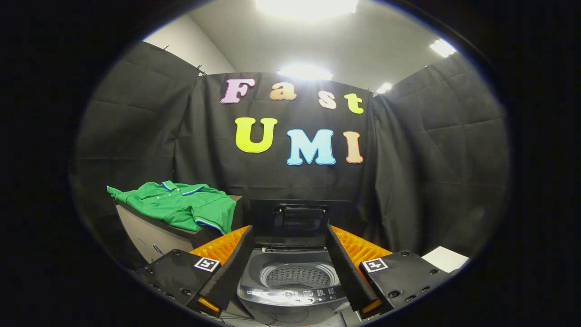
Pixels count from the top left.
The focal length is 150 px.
point [210, 134] depth	995 millimetres
point [319, 195] depth	1075 millimetres
straight-line distance point [265, 147] to point [188, 107]	804 millimetres
depth at point [256, 175]	1059 millimetres
depth order point [188, 107] vs point [283, 203] - farther	Point [188, 107]
